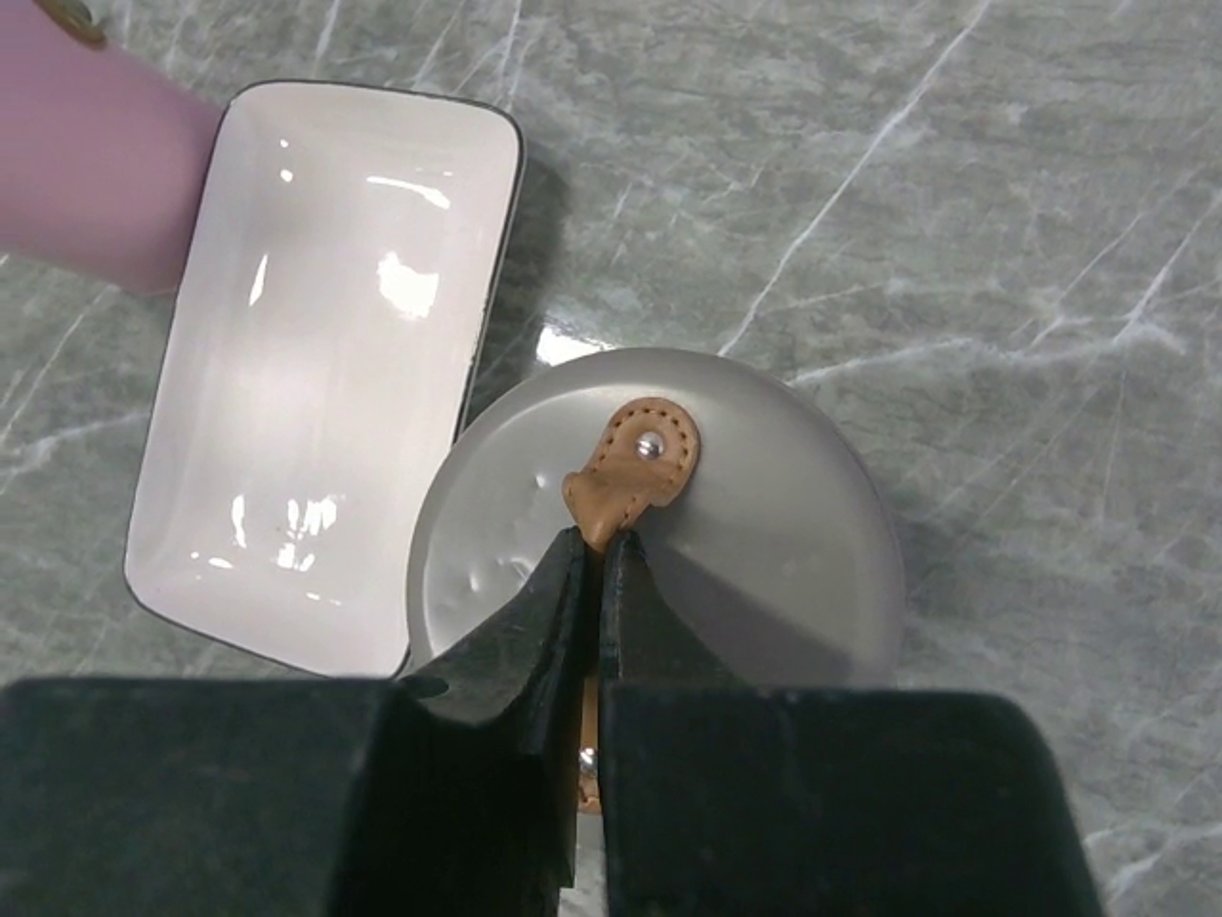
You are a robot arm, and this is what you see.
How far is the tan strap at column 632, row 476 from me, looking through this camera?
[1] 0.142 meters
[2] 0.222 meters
1
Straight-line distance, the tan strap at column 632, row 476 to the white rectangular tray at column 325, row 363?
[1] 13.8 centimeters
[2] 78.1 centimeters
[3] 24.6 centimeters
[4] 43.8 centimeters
3
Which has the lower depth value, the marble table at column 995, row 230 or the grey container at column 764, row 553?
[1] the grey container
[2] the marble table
1
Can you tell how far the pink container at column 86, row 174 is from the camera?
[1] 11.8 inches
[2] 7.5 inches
1
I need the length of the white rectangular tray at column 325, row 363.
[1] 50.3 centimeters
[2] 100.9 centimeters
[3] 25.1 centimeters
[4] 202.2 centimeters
3
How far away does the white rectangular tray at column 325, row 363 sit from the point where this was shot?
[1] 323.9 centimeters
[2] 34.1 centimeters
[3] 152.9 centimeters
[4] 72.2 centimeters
2
